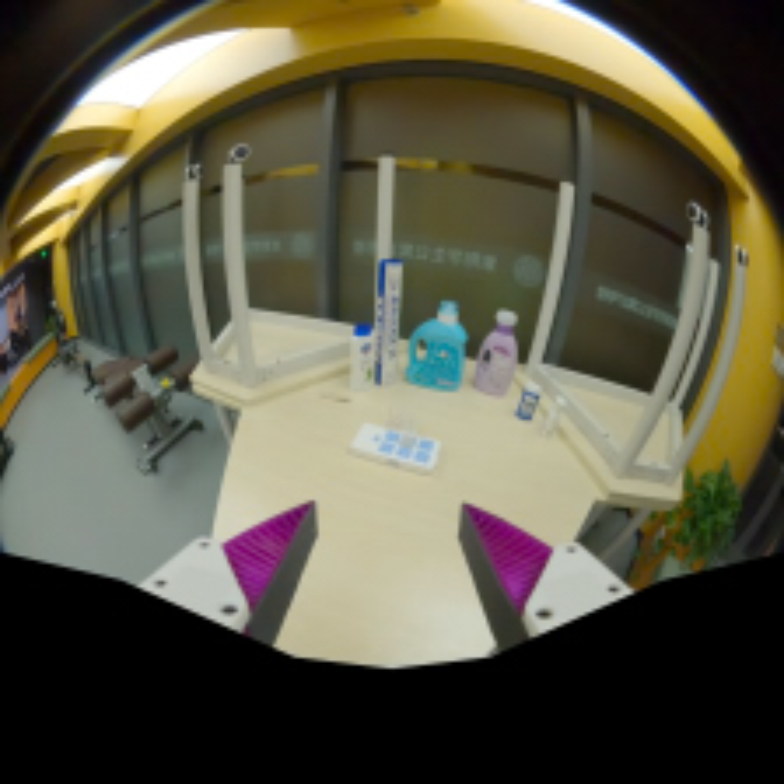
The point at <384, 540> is 0.000 m above the work surface.
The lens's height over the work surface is 0.528 m.
